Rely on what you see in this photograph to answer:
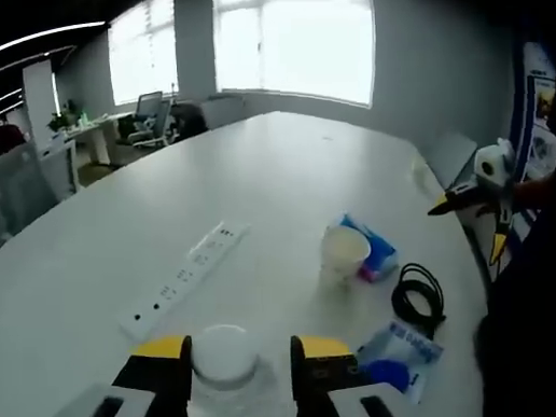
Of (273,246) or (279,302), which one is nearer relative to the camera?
(279,302)

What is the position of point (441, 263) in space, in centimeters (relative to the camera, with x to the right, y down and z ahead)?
(36.3, 10.8, 39.6)

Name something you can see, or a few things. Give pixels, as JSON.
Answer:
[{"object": "water bottle", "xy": [223, 357]}]

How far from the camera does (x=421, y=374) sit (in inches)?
7.96

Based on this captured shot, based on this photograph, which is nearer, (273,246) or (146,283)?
(146,283)

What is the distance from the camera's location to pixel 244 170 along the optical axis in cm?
70.0

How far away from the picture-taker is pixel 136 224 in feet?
1.470

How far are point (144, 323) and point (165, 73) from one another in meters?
3.504

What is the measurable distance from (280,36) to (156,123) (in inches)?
62.68

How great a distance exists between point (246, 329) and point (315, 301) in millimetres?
111

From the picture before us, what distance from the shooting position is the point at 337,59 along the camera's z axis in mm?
1774

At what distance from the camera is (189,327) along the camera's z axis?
265 mm

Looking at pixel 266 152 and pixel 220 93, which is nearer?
pixel 266 152

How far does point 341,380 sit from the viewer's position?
64mm

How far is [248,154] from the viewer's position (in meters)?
0.831

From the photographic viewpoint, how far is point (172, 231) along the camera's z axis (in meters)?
0.435

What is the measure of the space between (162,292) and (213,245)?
134 millimetres

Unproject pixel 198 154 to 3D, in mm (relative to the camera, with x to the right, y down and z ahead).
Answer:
(-300, -212, 830)
